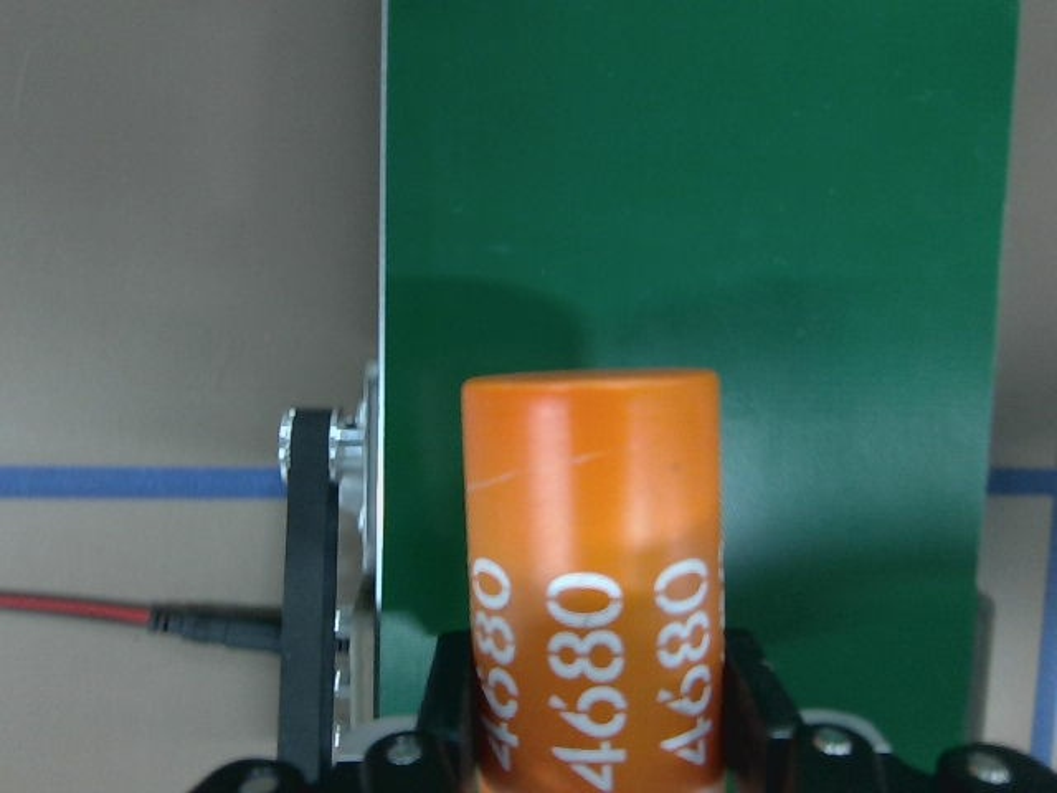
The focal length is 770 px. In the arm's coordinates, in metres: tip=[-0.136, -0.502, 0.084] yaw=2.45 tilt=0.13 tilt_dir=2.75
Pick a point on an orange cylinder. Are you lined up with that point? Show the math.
Orange cylinder: at (592, 466)
Spot straight below the gripper: (592, 674)
Offset right in the image ≈ -0.009 m
Offset up in the image ≈ 0.051 m
Image right, in the arm's axes = (cos(yaw), sin(yaw)) = (cos(2.45), sin(2.45)) = (-0.770, 0.638)
Image up, in the arm's axes = (-sin(yaw), cos(yaw)) = (-0.638, -0.770)
Move = offset right × image right + offset up × image up = -0.009 × (-0.770, 0.638) + 0.051 × (-0.638, -0.770) = (-0.026, -0.045) m
Target = tip + move = (-0.136, -0.502) + (-0.026, -0.045) = (-0.162, -0.547) m
Distance to move = √((-0.026)² + (-0.045)²) = 0.052 m
Lined up (within 0.02 m)? 0.052 ≥ 0.02, so no
